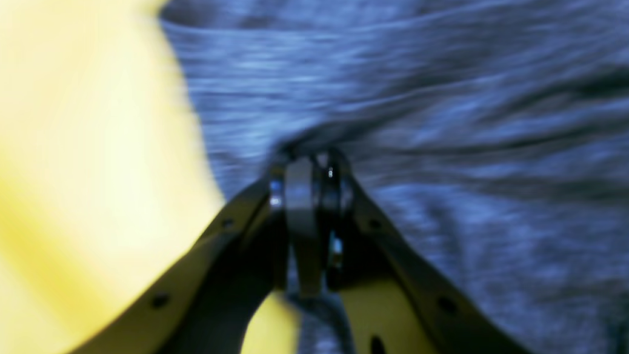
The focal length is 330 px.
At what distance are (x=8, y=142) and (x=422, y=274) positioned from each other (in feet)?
0.67

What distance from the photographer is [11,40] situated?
156mm

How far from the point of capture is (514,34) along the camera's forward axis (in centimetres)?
13.4

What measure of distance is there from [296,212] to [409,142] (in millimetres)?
73

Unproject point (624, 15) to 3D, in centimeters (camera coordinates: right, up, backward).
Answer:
(11.8, 6.1, -12.8)

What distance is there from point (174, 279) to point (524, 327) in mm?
142

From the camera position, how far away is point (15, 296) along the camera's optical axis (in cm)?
17.2

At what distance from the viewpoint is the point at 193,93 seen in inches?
5.93

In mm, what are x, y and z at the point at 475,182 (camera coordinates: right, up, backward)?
(68, -2, -140)

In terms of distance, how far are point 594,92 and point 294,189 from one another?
0.13 metres

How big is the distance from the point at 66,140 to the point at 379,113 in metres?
0.15

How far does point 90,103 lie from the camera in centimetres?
15.5

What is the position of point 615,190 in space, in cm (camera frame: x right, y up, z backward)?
(12.2, -0.6, -13.3)

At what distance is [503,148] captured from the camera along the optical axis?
13.8cm

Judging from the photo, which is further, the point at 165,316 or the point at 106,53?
the point at 106,53

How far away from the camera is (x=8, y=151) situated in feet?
0.54

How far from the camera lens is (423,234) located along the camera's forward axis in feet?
0.45

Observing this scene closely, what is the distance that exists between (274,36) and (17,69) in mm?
126

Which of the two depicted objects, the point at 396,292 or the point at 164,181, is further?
the point at 164,181

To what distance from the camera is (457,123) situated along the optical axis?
0.14m
